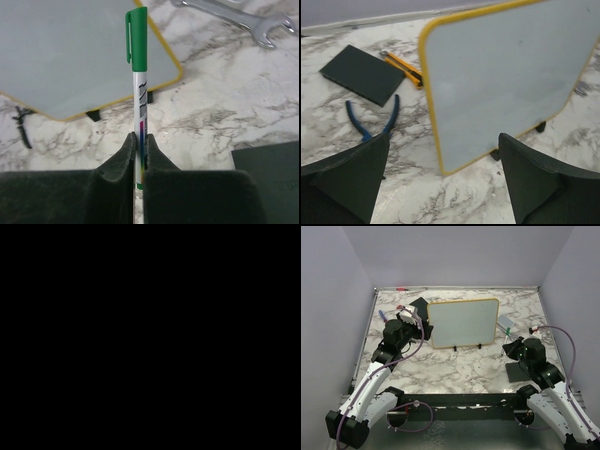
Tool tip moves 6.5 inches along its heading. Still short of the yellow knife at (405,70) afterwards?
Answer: Yes.
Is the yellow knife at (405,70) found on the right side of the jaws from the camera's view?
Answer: No.
